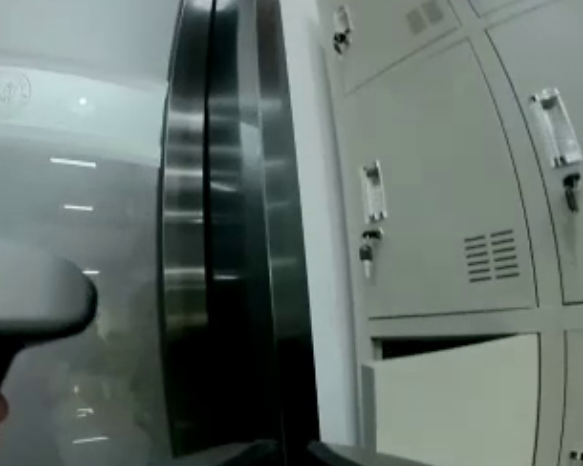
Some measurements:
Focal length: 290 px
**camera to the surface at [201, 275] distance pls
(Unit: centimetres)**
Estimated at 54.9 cm.

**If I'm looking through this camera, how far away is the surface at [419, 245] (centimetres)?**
Depth: 41.0 cm.

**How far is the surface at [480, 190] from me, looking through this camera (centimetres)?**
The depth is 35.2 cm.

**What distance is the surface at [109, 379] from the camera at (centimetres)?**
Roughly 39.6 cm.

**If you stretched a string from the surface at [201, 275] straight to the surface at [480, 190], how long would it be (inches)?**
I'd say 19.4 in.

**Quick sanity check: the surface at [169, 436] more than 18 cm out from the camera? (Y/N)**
Y.

